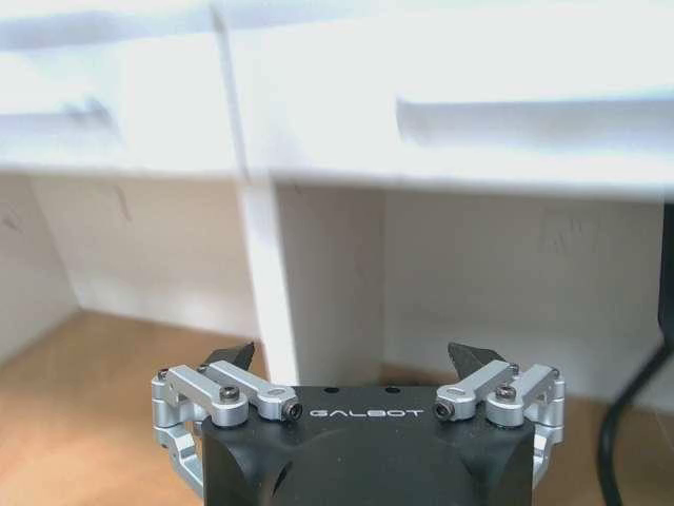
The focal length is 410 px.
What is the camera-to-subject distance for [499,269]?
31.65 inches

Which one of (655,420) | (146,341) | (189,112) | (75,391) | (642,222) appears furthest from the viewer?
(146,341)

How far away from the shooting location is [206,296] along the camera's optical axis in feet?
3.642

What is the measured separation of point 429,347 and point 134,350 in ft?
2.563

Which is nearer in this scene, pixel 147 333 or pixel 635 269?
pixel 635 269

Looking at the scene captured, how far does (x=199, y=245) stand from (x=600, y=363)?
93.4 cm

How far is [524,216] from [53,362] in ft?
3.978

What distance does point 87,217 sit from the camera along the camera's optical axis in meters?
1.091

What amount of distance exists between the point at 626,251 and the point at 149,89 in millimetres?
774

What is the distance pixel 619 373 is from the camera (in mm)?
827

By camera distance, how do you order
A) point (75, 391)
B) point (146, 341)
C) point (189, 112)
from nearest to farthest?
point (189, 112) → point (75, 391) → point (146, 341)

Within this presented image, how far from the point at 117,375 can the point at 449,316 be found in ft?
2.729

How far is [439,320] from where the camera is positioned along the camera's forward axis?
0.904 metres

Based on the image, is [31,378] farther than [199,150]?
Yes

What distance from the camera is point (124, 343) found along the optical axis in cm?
114.7

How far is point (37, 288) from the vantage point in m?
1.158

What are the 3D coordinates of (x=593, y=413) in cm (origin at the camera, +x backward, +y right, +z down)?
(-85.2, 54.5, 32.6)

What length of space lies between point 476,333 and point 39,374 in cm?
109.0

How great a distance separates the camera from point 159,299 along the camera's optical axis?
117.4cm

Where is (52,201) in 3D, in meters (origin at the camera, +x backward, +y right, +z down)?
(-1.107, -0.759, -0.151)

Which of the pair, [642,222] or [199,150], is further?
[642,222]

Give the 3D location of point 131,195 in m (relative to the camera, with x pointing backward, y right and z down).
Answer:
(-1.021, -0.501, -0.154)

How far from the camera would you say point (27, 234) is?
3.617 feet
